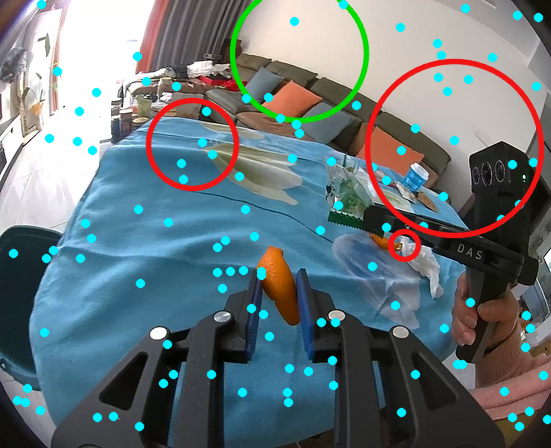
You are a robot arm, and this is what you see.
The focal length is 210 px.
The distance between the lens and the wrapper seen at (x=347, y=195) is 191 millimetres.
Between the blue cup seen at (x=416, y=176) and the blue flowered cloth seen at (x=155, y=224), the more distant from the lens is the blue cup.
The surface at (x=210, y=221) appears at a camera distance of 170 millimetres.
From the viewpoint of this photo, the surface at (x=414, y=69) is 1057 millimetres away.
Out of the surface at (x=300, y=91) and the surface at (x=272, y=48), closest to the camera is the surface at (x=300, y=91).
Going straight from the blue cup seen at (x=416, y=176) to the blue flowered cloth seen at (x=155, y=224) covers 553 millimetres.
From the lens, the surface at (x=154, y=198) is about 164 millimetres away.
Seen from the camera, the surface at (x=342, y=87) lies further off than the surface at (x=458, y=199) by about 348 millimetres.
